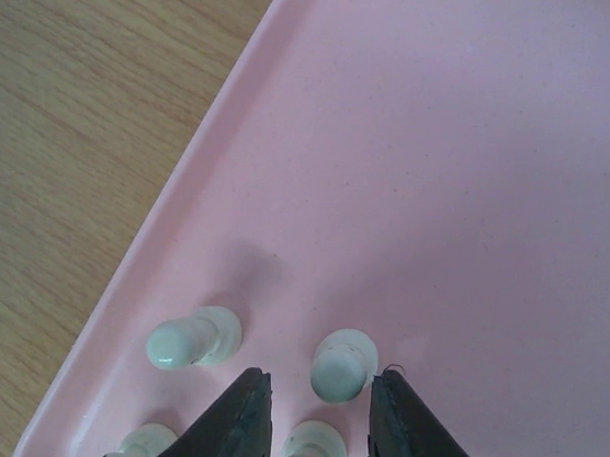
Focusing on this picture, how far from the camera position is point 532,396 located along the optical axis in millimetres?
100

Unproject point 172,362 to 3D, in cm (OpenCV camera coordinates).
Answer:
(-2.8, 2.9, 9.2)

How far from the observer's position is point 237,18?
0.436 ft

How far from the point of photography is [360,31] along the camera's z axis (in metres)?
0.121

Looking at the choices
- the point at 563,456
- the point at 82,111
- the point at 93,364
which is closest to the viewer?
the point at 563,456

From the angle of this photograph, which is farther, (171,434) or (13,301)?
(13,301)

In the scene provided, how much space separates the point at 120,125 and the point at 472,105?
10.5 centimetres

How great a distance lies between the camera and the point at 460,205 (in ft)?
0.360

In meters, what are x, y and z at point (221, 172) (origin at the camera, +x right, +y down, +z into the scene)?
(-0.023, -0.016, 0.122)

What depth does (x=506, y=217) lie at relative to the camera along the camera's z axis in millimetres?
107

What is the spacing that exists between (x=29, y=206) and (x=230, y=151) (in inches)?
2.80

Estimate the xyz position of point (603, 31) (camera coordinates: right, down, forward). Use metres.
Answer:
(0.076, -0.050, 0.108)

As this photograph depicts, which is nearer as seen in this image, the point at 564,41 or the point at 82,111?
the point at 564,41

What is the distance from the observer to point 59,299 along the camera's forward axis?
0.133m

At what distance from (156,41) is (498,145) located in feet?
0.353

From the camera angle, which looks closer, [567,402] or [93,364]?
[567,402]

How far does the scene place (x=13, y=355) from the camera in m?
0.134

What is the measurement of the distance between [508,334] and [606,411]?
28mm

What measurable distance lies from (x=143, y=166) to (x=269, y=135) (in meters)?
0.041

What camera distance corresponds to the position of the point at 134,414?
0.394 ft

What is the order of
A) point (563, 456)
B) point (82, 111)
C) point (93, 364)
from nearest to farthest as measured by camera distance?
point (563, 456), point (93, 364), point (82, 111)

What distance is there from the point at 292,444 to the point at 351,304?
0.038 m

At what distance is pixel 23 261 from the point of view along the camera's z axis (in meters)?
0.138
